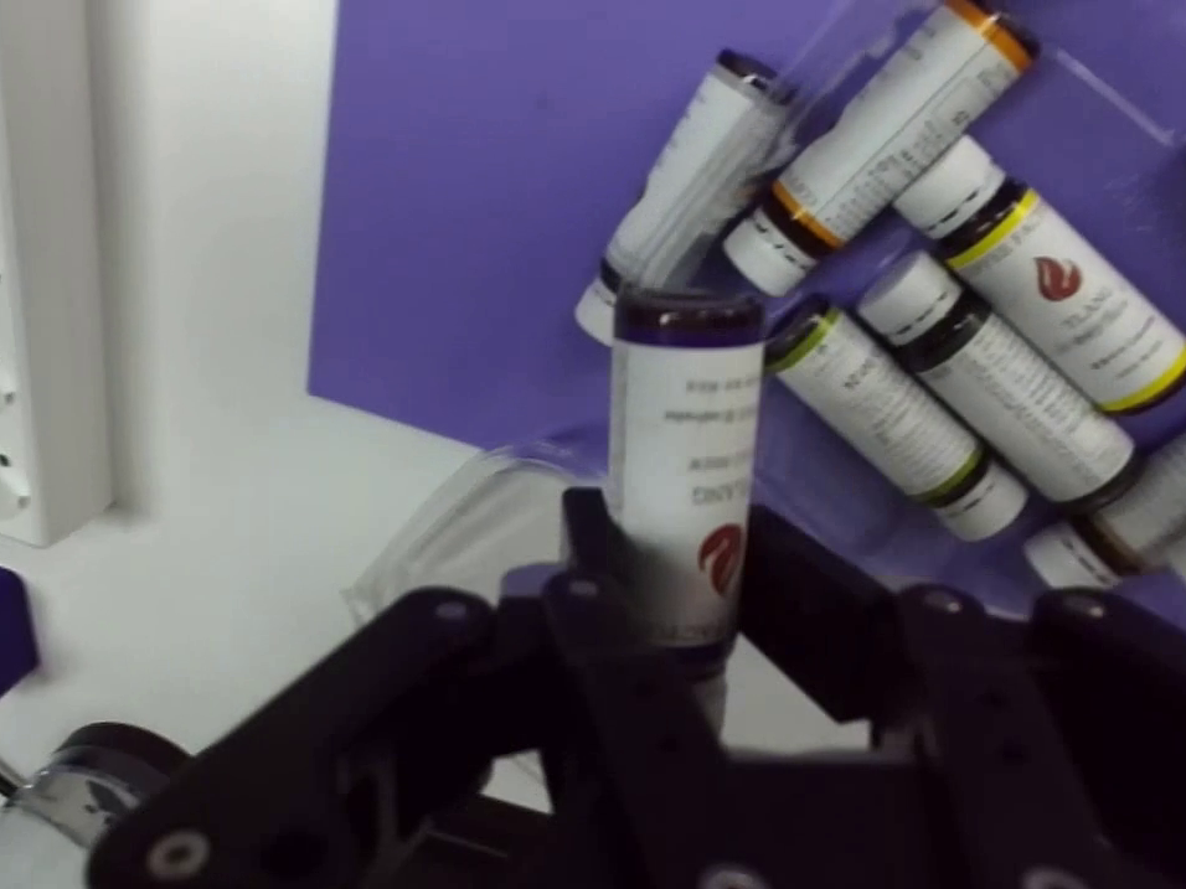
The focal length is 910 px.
Let me know whether the small bottle at <830, 363> exceeds 5.3 cm in width.
no

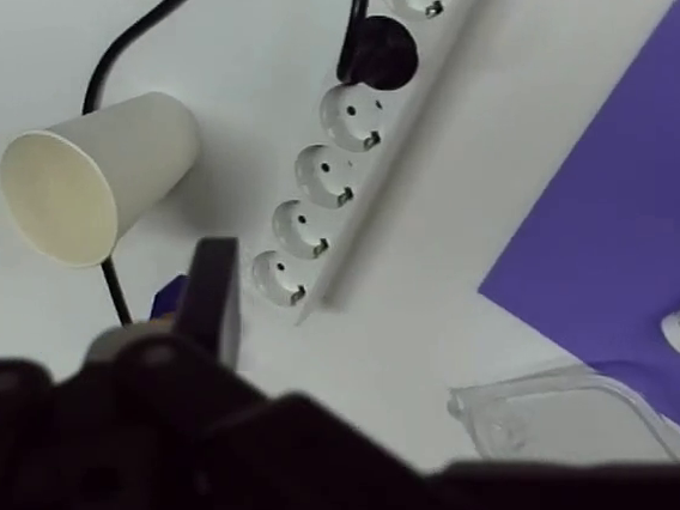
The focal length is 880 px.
Let me know whether the white cylinder at <95, 168> exceeds 5.8 cm in width.
yes

